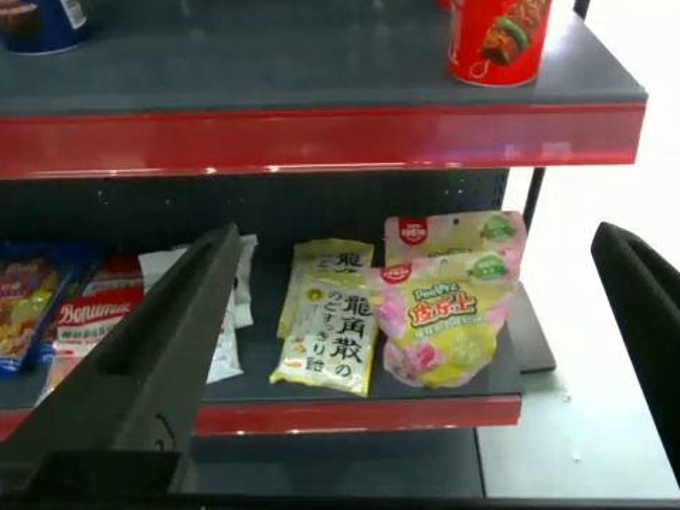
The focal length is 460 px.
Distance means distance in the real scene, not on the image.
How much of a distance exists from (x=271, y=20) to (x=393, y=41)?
12.9 centimetres

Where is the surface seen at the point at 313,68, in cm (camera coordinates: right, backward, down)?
(-1.8, -34.8, -13.8)

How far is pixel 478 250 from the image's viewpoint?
548mm

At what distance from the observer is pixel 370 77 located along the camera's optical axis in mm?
328

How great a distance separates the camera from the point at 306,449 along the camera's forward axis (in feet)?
3.149

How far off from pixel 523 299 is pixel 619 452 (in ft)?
1.488

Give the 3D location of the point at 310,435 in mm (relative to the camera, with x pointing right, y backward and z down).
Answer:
(-57, -977, 375)

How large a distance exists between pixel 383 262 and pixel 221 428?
1.137ft

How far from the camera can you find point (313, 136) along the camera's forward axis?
12.12 inches

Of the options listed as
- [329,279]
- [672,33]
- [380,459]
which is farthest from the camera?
[672,33]

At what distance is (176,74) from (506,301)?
410 mm

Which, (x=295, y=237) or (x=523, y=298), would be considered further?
(x=523, y=298)

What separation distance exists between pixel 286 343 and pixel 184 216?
0.968 feet

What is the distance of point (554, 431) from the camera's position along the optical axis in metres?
1.047

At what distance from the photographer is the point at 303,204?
0.765 m

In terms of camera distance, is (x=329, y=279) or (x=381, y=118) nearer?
(x=381, y=118)

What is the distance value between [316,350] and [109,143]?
398mm

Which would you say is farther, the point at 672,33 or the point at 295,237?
the point at 672,33

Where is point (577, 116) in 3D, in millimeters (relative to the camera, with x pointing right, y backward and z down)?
(157, -295, -91)

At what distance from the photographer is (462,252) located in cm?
49.7

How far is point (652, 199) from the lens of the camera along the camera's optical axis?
1628mm

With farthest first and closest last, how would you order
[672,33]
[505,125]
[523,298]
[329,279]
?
1. [672,33]
2. [523,298]
3. [329,279]
4. [505,125]

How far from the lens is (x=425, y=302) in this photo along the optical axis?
53.3 cm
